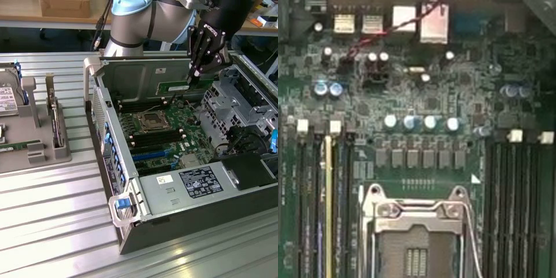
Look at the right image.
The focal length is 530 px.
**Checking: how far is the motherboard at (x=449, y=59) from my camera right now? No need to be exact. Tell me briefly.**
I'd say 371 mm.

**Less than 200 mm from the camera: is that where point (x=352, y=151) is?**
no

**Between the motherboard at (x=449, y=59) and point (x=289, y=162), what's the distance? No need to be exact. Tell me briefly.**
My estimate is 125 mm.

